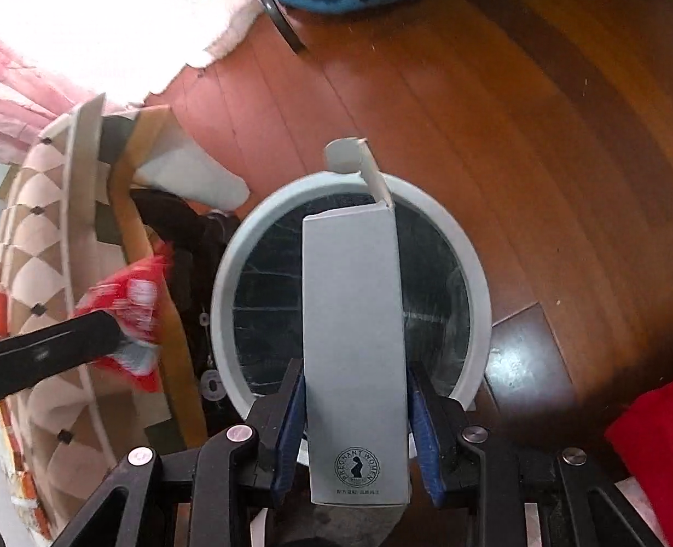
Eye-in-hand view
Compared to the spot at 277,467, how much farther from the lens is the spot at 377,543 in meters?
Answer:
~0.34 meters
Quick one: depth of the spot at 242,255 in meters?
Answer:
~0.32 meters
What's the distance from my viewpoint to the spot at 204,208 in meters?
Answer:
~0.63 meters
What is the depth value of the spot at 626,318 in meters?
Answer:
~0.37 meters
What is the distance between the spot at 242,255 and the spot at 626,318, measured point to point in meters?
Answer:
~0.54 meters
Depth of the spot at 622,353 from the viewer in meters?
Answer:
~0.37 meters
distance camera the spot at 157,161
Answer in meters.
Answer:
~0.47 meters
